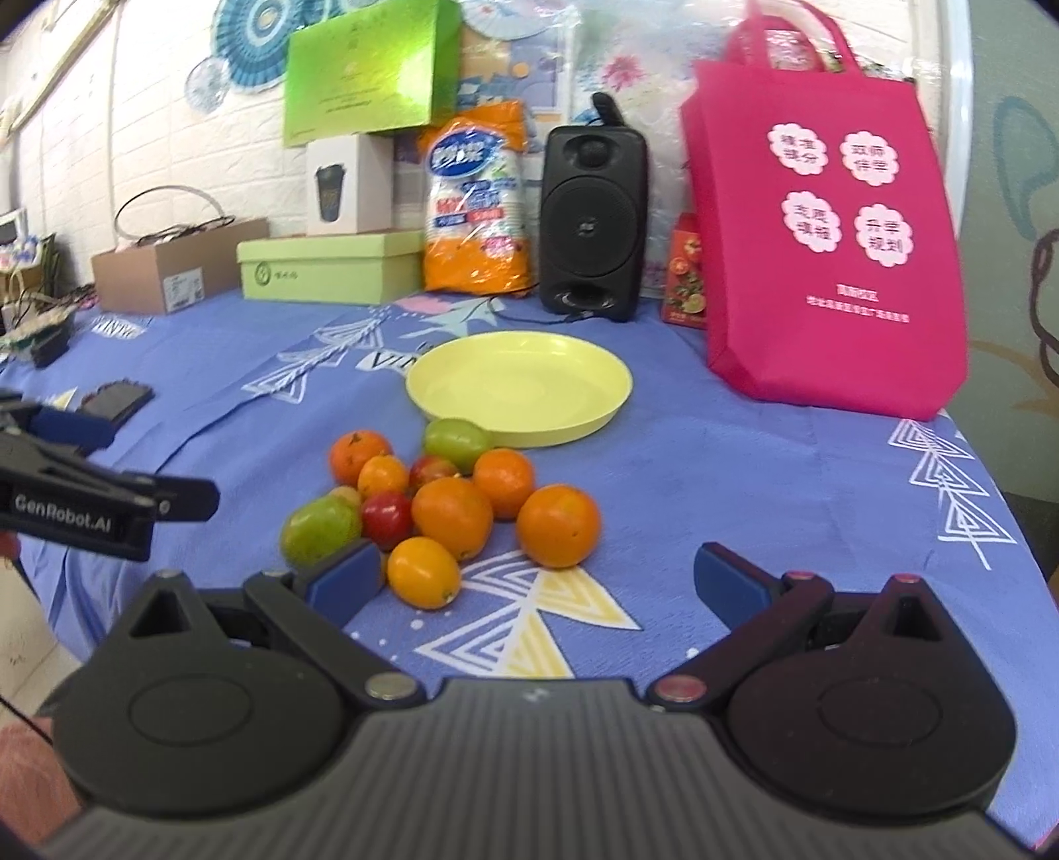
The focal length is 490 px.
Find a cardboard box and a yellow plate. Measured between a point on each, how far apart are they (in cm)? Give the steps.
Cardboard box: pixel (167, 276), depth ≈ 58.3 cm
Yellow plate: pixel (538, 389), depth ≈ 41.5 cm
Difference across the image ≈ 61.0 cm
Depth difference = 58.3 - 41.5 = 16.8 cm
Straight-line distance = √(difference across the image² + depth difference²) = √(61.0² + 16.8²) = 63.3 cm
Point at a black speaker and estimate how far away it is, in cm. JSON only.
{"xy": [594, 195], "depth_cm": 50.1}
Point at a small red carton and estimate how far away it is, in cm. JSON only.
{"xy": [686, 300], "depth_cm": 53.2}
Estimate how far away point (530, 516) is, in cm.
23.4
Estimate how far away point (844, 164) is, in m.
0.401
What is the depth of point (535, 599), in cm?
21.8
